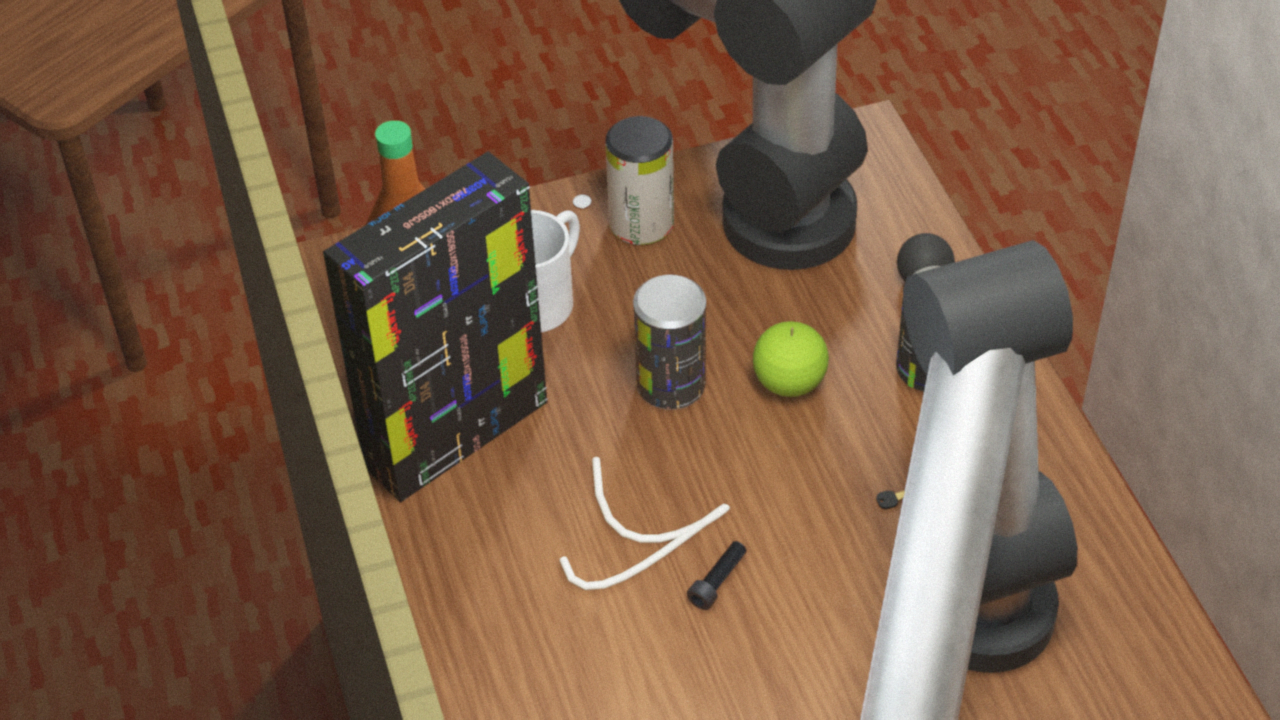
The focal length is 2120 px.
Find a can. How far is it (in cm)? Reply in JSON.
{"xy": [640, 180], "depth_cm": 206.9}
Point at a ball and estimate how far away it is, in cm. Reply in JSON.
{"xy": [923, 254], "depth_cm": 205.1}
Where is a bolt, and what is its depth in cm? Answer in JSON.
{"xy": [715, 577], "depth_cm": 184.5}
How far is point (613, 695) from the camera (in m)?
1.791
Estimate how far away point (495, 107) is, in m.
3.267
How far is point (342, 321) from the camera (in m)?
1.794
